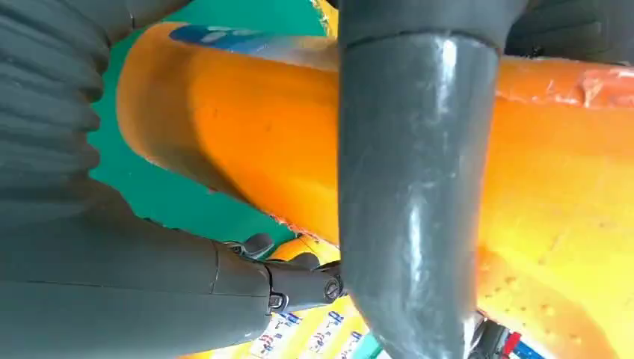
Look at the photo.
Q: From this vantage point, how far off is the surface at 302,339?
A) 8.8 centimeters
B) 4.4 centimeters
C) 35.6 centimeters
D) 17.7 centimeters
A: C
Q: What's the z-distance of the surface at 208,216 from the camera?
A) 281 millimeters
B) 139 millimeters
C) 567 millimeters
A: A
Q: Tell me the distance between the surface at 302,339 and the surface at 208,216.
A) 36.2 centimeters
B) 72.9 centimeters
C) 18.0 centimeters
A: C
